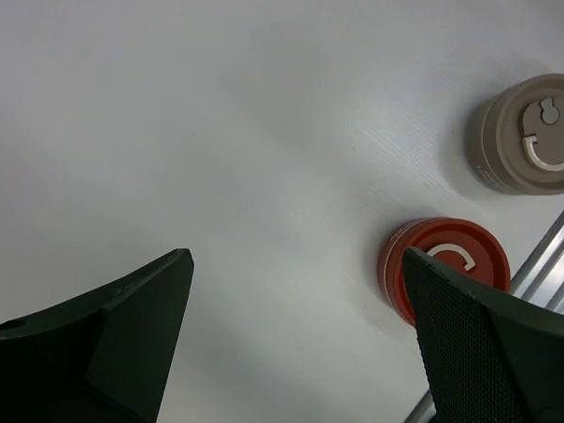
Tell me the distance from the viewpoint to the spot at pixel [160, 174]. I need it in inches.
roughly 15.3 inches
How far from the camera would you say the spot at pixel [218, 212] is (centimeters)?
roughly 39.2 centimeters
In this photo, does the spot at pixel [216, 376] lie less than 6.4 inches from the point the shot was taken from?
no
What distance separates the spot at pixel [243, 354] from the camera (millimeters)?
roughly 395 millimeters
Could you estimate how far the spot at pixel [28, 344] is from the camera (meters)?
roughly 0.062 meters
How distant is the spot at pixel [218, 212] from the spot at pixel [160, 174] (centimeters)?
roughly 7.3 centimeters
